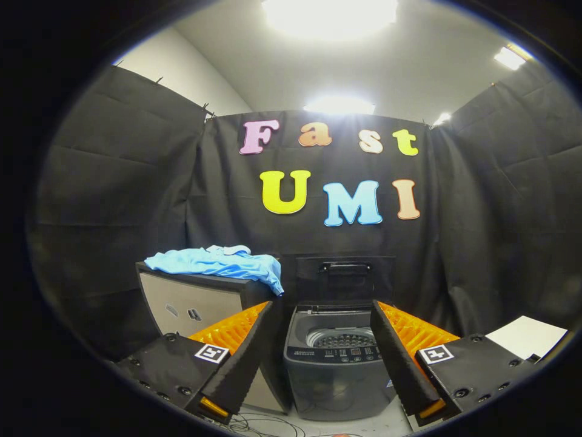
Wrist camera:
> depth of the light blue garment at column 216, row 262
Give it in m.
approximately 0.474 meters
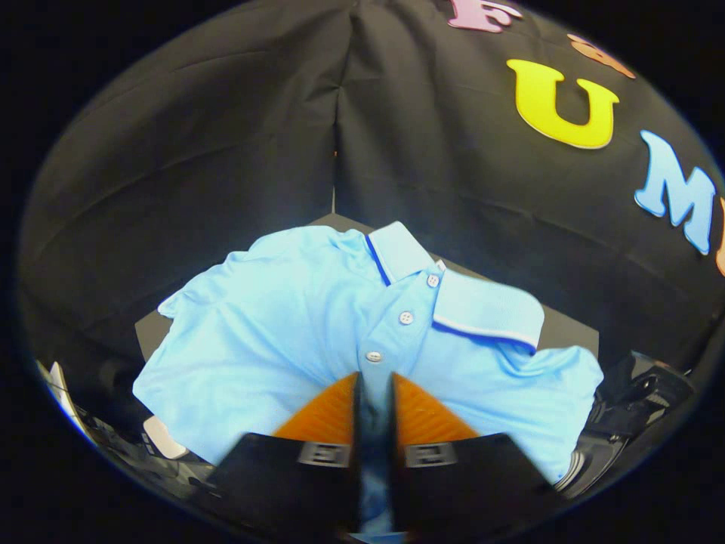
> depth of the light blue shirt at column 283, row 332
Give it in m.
approximately 0.161 meters
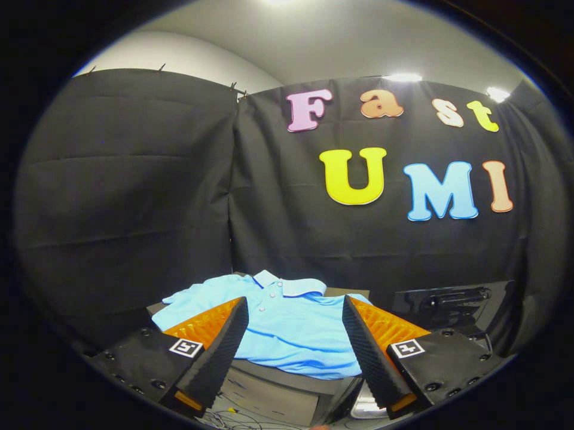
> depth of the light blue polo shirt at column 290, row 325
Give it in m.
approximately 0.239 meters
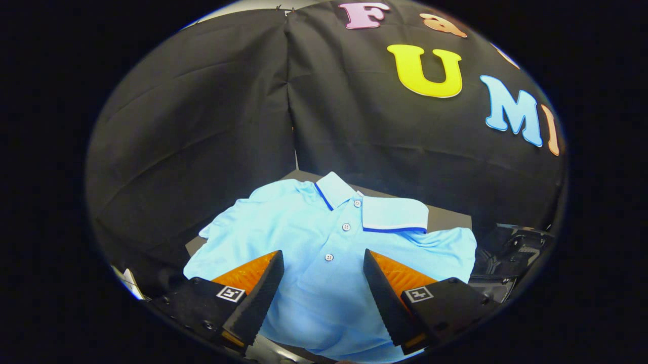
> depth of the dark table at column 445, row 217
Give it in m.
approximately 0.213 meters
